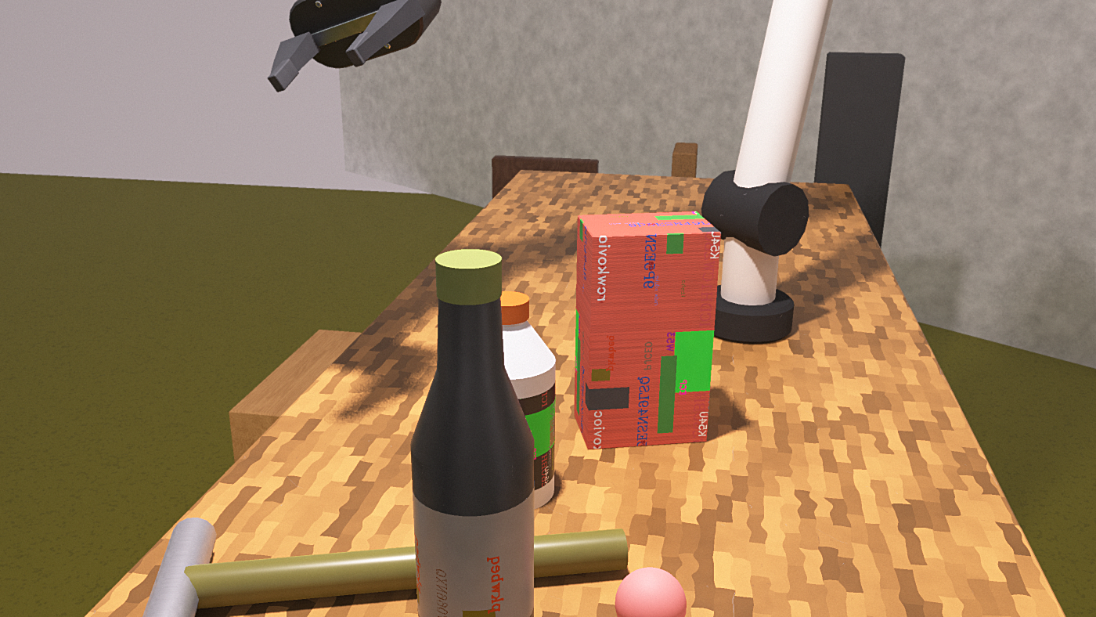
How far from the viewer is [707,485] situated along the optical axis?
0.708m

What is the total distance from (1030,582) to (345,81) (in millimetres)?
5490

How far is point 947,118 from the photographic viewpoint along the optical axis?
329.1 centimetres

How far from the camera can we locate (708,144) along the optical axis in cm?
399.6

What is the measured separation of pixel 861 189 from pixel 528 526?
148.6cm

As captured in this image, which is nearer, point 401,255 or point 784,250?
point 784,250

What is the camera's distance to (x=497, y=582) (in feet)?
1.544

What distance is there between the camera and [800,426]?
79.8cm

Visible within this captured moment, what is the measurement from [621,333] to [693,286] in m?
0.063

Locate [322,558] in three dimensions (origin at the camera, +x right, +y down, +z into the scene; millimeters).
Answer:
(-133, 147, 576)

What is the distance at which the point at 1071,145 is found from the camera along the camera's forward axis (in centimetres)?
304.2

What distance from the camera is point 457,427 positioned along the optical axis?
447mm

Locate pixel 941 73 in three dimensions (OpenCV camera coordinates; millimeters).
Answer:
(1315, -786, 3269)

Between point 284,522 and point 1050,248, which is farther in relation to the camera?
point 1050,248

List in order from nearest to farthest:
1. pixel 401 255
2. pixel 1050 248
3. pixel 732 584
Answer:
pixel 732 584
pixel 1050 248
pixel 401 255

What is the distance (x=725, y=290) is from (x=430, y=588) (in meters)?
0.577

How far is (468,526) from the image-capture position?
0.457 m
